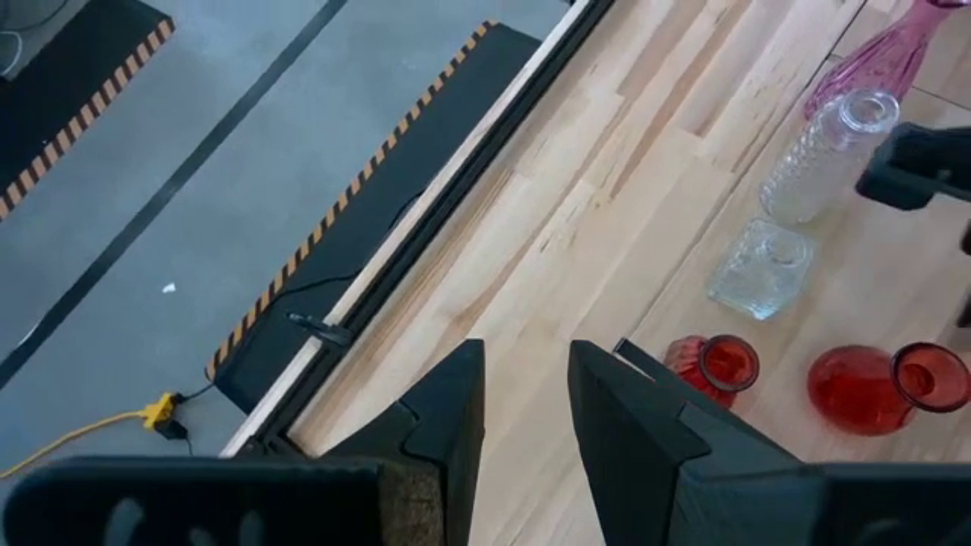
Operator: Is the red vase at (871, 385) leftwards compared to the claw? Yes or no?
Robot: no
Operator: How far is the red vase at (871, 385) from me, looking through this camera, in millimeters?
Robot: 333
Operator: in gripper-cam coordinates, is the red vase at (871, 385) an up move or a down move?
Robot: down
